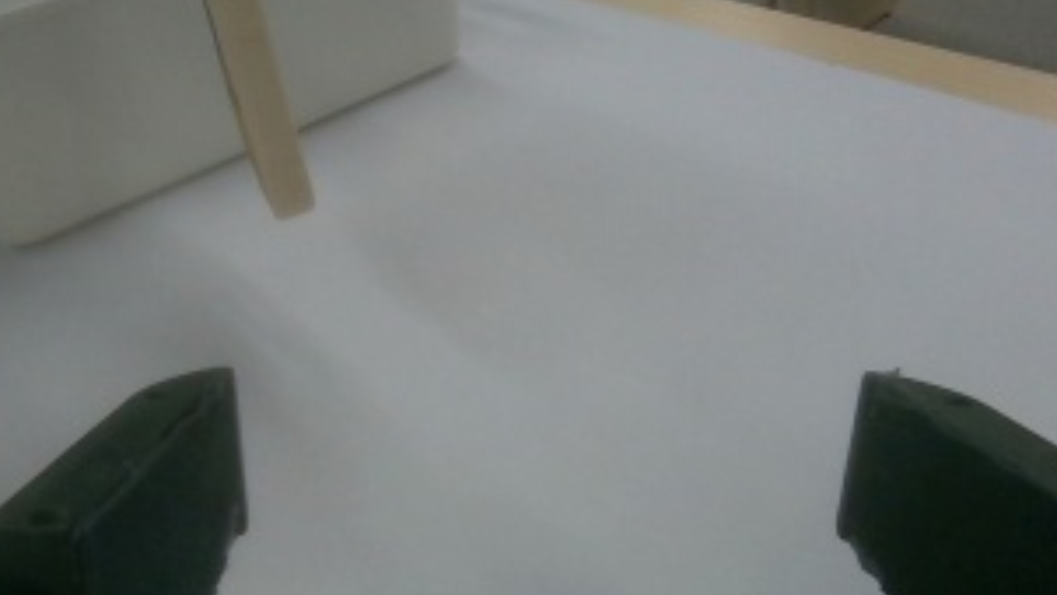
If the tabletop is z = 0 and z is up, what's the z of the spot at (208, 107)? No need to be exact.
3 cm

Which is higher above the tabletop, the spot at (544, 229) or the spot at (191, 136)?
the spot at (191, 136)

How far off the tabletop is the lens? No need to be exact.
18 cm

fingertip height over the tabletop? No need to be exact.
10 cm

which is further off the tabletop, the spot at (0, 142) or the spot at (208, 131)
the spot at (0, 142)

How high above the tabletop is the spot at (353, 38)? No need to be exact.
4 cm

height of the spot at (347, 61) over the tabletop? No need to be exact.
3 cm

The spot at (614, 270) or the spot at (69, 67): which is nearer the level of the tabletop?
the spot at (614, 270)

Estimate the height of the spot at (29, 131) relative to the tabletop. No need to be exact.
5 cm

